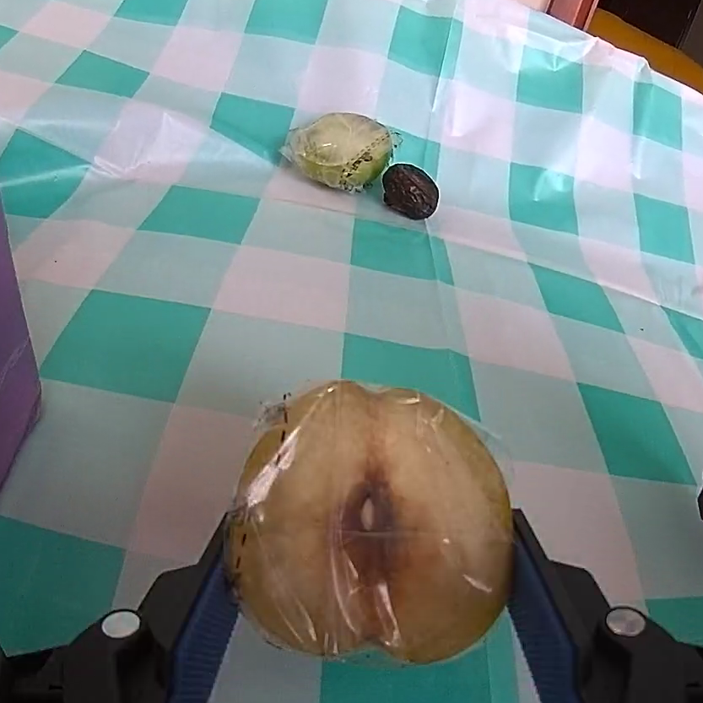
> If a second camera were placed far out along the first camera's view direction, facing back at it, which object would it see as closer, the plastic-wrapped half fruit at pixel (370, 530) or the dark wrinkled fruit at pixel (408, 191)? Format: JSON
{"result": "the dark wrinkled fruit"}
> Starting at the camera, which would the arm touch after the shorter straight move, the green fruit at pixel (343, 148) or the plastic-wrapped half fruit at pixel (370, 530)? Format: JSON
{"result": "the plastic-wrapped half fruit"}
